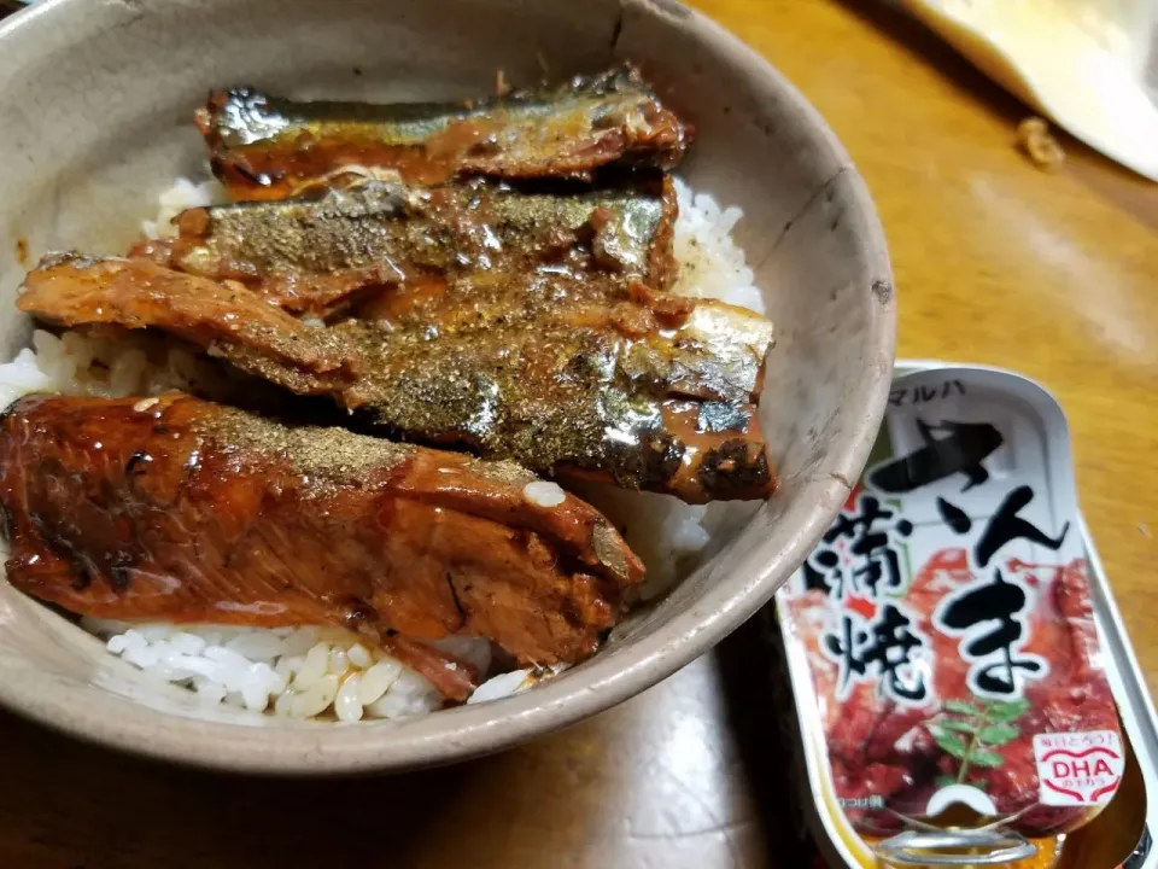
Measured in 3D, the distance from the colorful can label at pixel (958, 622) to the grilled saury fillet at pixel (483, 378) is 9.6 centimeters.
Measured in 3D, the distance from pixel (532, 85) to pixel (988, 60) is 12.0 centimeters.
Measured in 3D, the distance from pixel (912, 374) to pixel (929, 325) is 3.5 centimeters.
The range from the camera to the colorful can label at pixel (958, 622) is 19.1 centimeters.
